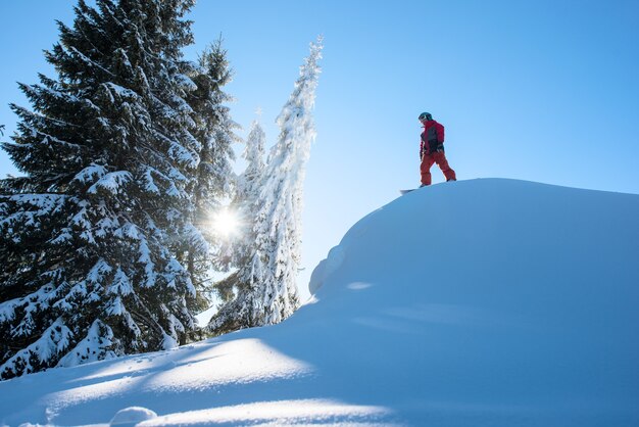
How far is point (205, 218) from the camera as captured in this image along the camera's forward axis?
11.4 meters

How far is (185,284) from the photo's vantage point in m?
7.74

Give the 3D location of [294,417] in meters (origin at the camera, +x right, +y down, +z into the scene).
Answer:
(-0.12, 0.99, 1.61)

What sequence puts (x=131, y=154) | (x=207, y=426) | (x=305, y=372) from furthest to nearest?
(x=131, y=154), (x=305, y=372), (x=207, y=426)

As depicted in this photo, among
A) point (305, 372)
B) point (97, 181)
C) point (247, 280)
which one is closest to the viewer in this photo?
point (305, 372)

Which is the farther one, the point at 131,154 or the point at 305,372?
the point at 131,154

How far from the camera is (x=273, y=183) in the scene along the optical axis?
12898mm

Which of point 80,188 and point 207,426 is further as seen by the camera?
point 80,188

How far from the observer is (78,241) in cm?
683

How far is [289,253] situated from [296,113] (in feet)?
18.4

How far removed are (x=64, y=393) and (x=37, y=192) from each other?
23.9 feet

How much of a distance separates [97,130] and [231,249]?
6690 millimetres

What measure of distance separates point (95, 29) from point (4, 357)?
25.4 feet

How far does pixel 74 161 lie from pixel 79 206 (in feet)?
4.21

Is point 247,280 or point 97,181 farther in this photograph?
point 247,280

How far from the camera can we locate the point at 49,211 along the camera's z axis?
22.0 feet

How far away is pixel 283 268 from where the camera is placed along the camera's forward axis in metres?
12.9

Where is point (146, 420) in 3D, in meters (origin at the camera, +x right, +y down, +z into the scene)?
(-0.87, 1.04, 1.67)

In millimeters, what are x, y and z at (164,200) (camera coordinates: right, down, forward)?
(-3914, -323, 8406)

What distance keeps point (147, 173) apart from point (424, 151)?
6509 millimetres

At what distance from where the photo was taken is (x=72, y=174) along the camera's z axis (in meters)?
7.66

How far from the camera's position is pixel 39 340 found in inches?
237

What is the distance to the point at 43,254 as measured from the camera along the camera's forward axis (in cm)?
739
